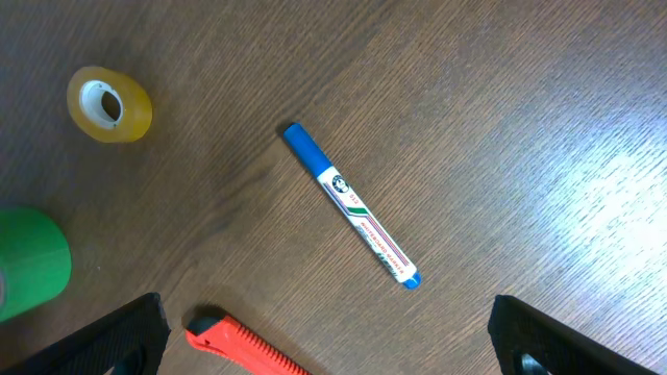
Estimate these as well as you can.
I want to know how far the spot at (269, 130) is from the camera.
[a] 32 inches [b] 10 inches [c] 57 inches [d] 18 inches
[b]
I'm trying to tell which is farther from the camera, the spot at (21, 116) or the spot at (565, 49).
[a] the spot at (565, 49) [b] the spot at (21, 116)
[b]
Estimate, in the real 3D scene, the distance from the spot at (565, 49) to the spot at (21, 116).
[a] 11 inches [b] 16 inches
[b]
